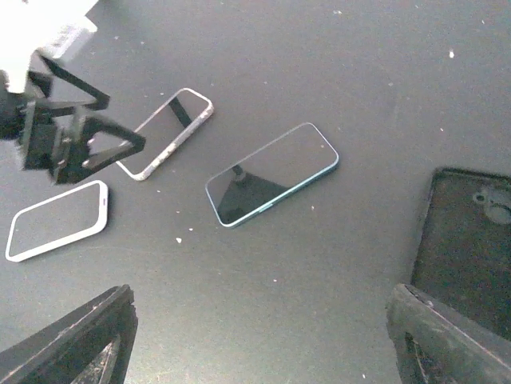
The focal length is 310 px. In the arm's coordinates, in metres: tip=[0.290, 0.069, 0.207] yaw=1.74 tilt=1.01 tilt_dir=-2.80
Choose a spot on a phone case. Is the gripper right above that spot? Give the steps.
Phone case: at (461, 268)
Spot straight below the gripper: (322, 350)
Offset right in the image ~ 0.119 m
Offset up in the image ~ 0.058 m
Image right, in the arm's axes = (cos(yaw), sin(yaw)) = (cos(1.74), sin(1.74)) = (-0.168, 0.986)
Image up, in the arm's axes = (-sin(yaw), cos(yaw)) = (-0.986, -0.168)
Move = offset right * image right + offset up * image up = 0.119 * (-0.168, 0.986) + 0.058 * (-0.986, -0.168) = (-0.077, 0.108) m
New position = tip + move = (0.290, 0.069) + (-0.077, 0.108) = (0.213, 0.177) m
Distance to move = sqrt((-0.077)**2 + 0.108**2) = 0.133 m
Lined up (within 0.02 m)? 0.133 >= 0.02, so no
